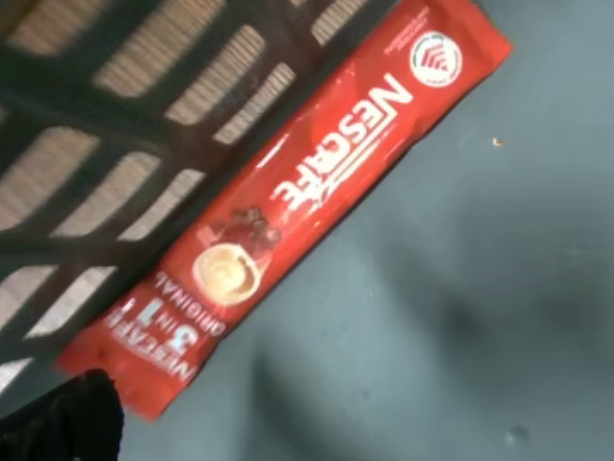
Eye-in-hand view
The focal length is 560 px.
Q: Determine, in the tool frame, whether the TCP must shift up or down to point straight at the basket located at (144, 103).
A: Up
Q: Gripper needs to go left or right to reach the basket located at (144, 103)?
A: Left
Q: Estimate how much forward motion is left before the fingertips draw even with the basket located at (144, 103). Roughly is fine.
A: Roughly 4 cm
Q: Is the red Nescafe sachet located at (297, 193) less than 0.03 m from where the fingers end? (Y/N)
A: N
